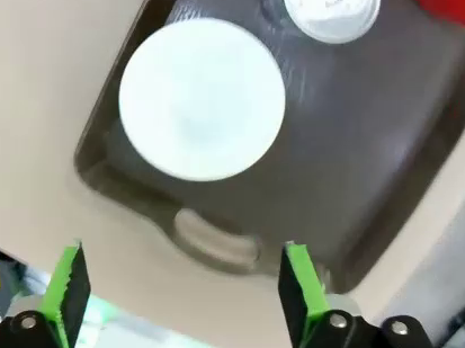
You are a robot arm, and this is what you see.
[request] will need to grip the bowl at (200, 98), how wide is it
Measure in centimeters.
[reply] About 11.5 cm.
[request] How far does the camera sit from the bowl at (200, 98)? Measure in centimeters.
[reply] About 27.8 cm.
